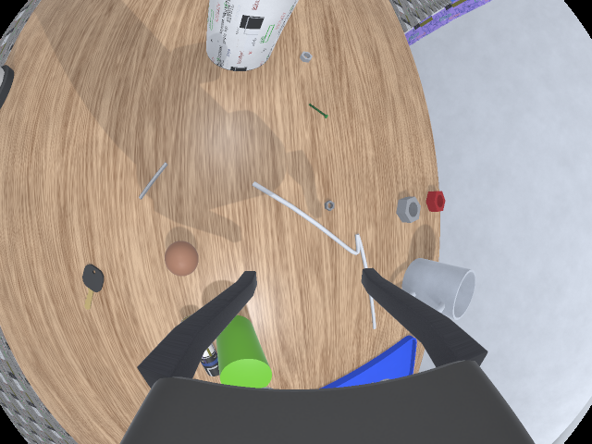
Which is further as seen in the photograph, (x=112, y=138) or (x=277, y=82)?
(x=277, y=82)

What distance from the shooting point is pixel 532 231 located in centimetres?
29.1

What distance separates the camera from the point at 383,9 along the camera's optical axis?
263mm

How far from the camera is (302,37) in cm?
21.0

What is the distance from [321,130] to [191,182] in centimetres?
14.8

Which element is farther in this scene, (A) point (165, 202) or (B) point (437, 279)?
(B) point (437, 279)

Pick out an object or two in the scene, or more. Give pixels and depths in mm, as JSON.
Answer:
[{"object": "cylinder", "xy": [241, 356], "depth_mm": 135}, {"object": "bolt", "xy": [318, 110], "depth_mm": 219}, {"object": "ball", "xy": [181, 258], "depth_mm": 155}, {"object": "nut", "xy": [331, 205], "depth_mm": 232}, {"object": "mug", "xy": [440, 286], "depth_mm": 225}]

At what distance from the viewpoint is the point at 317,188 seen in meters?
0.227

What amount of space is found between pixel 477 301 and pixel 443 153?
0.453m

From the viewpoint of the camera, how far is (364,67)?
0.805ft

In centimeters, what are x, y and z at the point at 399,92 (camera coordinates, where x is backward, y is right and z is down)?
(-27.0, 16.2, -20.4)

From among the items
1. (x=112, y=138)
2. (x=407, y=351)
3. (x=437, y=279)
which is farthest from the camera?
(x=407, y=351)

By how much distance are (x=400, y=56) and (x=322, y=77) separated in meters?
0.201

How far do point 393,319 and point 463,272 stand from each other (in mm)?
131

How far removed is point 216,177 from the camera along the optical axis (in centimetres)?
19.0

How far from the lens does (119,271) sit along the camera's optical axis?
158mm

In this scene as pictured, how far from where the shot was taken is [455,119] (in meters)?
0.459

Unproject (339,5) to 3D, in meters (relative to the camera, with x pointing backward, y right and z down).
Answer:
(-0.227, 0.074, -0.364)
